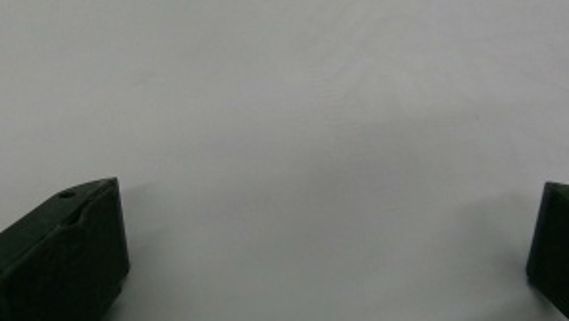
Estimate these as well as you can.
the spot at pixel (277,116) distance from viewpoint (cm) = 12.5
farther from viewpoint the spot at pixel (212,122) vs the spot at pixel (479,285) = spot at pixel (212,122)
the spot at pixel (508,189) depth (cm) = 11.2
